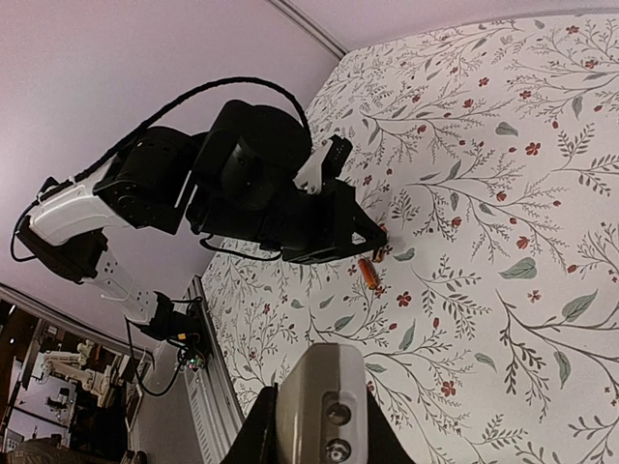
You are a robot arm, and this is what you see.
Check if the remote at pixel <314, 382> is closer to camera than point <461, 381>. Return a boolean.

true

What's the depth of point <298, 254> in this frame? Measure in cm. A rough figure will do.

approximately 32 cm

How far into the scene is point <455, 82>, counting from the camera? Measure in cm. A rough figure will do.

approximately 40 cm

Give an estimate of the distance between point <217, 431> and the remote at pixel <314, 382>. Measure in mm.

approximately 501 mm

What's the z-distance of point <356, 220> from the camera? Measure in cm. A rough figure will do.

approximately 34 cm

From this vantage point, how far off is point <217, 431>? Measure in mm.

approximately 449 mm

